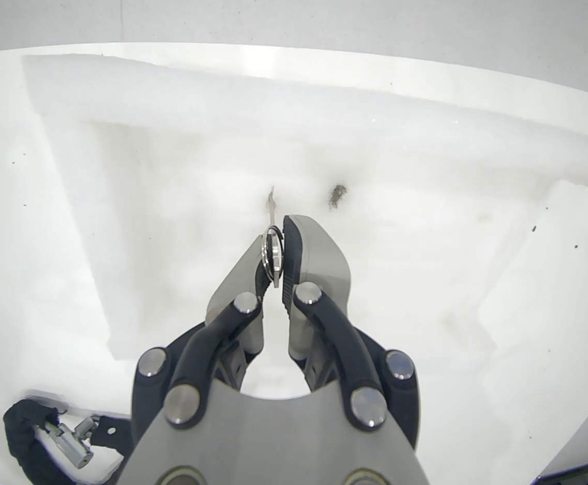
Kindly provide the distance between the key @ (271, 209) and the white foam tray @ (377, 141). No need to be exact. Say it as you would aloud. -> Eighty millimetres
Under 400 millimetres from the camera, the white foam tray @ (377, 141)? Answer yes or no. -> Yes
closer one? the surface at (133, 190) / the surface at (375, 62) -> The surface at (375, 62)
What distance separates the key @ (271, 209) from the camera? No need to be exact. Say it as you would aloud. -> One hundred sixty-seven millimetres
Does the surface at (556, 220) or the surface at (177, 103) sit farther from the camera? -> The surface at (556, 220)
